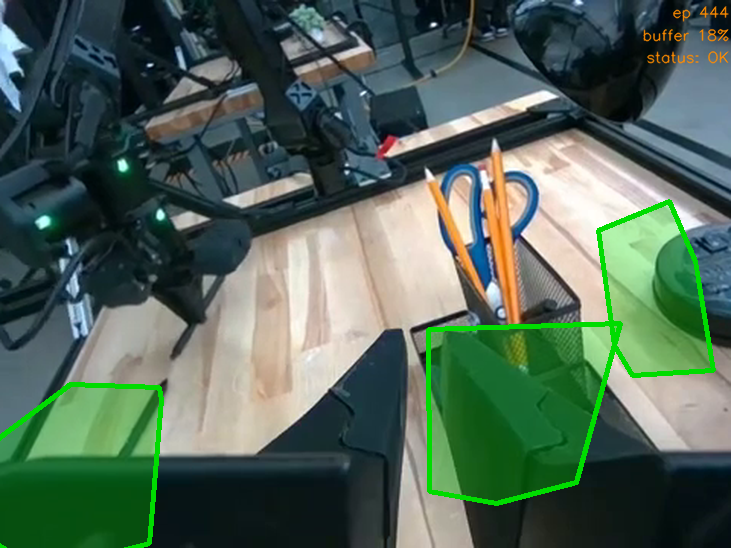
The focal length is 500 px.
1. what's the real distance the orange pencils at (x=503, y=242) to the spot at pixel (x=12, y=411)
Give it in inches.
92.2
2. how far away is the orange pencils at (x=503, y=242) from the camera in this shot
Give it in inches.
13.8
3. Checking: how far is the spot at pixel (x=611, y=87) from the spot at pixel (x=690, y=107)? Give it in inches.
102.0
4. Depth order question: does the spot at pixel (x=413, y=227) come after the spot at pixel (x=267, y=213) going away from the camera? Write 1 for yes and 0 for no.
0
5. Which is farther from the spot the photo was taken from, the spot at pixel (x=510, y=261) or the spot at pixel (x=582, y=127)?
spot at pixel (x=582, y=127)
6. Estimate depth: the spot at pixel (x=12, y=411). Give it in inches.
80.1
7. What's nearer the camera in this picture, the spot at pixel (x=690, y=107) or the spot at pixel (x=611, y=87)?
spot at pixel (x=611, y=87)
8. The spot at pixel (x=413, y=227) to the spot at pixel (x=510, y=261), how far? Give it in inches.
11.2
